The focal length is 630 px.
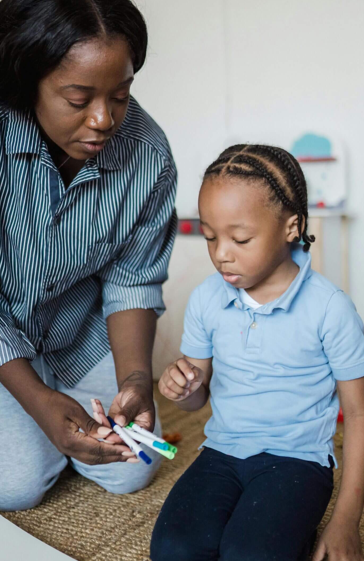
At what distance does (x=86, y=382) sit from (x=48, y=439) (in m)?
0.15

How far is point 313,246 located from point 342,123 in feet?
1.84

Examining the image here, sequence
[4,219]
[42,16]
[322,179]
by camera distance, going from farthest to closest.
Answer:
1. [322,179]
2. [4,219]
3. [42,16]

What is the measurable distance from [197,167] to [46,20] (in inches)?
65.5

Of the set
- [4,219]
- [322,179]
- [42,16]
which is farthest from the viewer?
[322,179]

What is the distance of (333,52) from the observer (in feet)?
7.42

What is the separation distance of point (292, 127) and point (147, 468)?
5.02 feet

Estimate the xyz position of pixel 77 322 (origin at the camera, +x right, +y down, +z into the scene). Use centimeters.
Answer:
(-21, 8, 126)

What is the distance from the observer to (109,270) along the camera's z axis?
1.26 metres

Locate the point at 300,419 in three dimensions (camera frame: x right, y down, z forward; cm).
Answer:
(18, 21, 95)

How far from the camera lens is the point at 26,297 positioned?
1143mm

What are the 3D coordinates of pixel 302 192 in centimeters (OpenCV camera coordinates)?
(18, -13, 97)

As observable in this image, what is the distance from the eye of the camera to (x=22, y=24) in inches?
35.2

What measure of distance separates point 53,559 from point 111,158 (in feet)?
2.15

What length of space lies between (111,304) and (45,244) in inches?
8.0

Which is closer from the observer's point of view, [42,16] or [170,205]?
[42,16]

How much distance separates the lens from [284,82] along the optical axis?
2342mm

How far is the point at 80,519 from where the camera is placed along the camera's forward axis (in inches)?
43.9

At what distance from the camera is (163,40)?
2518 mm

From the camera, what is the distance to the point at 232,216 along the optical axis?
901mm

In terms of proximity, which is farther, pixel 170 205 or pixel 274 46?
pixel 274 46

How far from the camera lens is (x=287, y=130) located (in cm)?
234

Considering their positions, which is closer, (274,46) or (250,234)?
(250,234)
